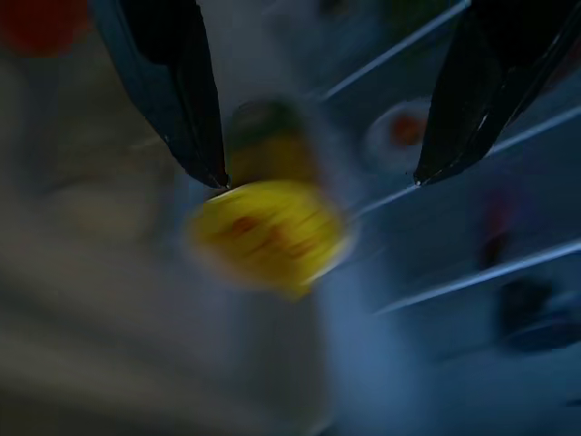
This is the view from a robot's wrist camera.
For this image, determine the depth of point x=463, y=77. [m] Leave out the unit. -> 0.078
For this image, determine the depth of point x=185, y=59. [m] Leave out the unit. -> 0.069
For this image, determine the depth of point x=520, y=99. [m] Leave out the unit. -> 0.071
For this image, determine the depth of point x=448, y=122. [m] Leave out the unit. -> 0.087
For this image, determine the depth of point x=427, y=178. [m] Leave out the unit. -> 0.103
